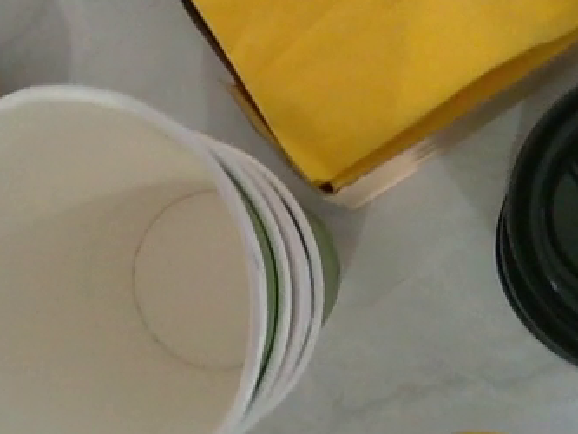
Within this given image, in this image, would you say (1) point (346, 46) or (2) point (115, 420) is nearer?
(2) point (115, 420)

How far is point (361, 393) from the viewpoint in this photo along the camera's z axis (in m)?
0.289

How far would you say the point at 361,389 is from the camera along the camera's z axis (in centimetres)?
28.9

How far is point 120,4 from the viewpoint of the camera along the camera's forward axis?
321mm

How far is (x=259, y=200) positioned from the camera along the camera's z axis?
0.161 meters

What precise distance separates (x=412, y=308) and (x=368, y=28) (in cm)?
11.3

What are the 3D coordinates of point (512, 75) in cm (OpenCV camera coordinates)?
(7.5, -4.8, 23.7)

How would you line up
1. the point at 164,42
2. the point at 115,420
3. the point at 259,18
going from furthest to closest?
the point at 164,42, the point at 259,18, the point at 115,420

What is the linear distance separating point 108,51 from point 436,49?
15.9 cm

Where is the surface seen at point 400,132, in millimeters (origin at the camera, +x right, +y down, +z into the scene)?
(39, -30, 250)

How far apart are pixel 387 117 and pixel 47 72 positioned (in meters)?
0.178

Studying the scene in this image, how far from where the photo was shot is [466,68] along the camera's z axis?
24.2 cm

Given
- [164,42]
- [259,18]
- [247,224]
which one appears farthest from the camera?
[164,42]

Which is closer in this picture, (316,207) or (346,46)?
(346,46)

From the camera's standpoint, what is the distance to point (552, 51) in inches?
9.25

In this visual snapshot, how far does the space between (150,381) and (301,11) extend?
150 mm

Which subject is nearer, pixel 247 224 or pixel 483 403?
pixel 247 224

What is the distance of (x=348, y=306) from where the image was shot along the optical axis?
29.1cm

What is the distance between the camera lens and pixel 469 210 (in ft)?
0.919

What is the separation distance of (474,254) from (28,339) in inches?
6.91

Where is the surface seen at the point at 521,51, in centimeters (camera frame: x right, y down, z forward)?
(7.8, -5.6, 23.8)

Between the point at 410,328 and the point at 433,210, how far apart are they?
0.161 ft

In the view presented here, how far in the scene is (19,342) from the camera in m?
0.178
